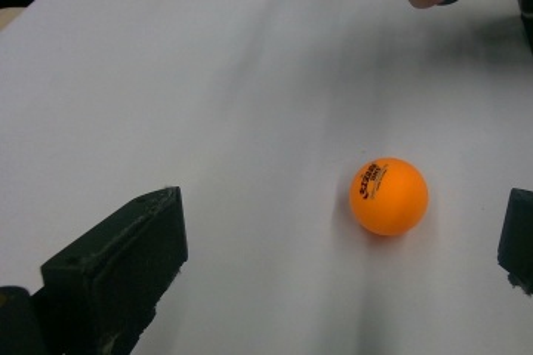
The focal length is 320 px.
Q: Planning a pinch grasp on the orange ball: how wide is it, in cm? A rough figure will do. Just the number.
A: 4
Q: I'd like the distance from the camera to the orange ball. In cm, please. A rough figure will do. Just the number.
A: 15
